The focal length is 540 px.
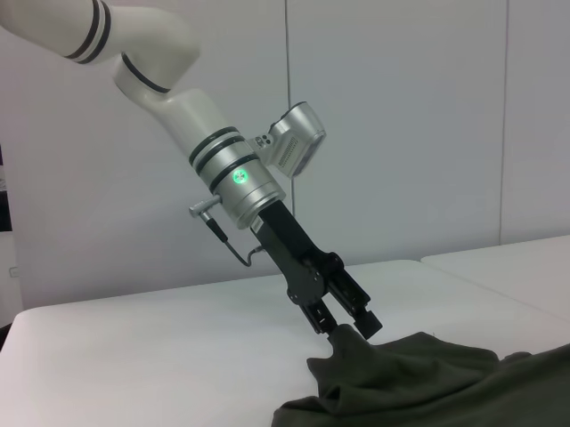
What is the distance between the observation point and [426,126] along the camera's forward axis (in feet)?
3.009

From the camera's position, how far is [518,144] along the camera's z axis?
97.5 cm

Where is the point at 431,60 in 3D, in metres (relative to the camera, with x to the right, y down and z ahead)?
(0.234, -0.257, 0.901)

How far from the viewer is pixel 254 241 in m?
0.859

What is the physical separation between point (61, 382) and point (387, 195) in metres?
0.588

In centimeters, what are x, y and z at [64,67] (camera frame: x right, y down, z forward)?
(-30.7, -20.2, 74.0)

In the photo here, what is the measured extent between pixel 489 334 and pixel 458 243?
0.407 metres

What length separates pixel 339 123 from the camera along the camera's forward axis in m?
0.872

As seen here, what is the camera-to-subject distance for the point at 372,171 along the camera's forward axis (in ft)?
2.956

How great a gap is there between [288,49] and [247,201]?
426 mm

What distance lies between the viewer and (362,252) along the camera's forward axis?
917mm

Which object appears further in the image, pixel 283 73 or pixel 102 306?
pixel 283 73

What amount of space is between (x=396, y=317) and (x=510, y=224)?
45.9 centimetres

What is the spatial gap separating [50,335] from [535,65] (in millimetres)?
878

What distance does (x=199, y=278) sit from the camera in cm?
84.0

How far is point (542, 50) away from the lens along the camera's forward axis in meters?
0.956

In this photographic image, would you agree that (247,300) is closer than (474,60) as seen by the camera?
Yes

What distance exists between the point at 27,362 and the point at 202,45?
48.2 centimetres

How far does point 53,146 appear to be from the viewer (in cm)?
75.1

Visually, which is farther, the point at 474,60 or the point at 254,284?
the point at 474,60

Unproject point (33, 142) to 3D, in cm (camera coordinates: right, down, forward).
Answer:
(-35.1, -10.0, 74.3)
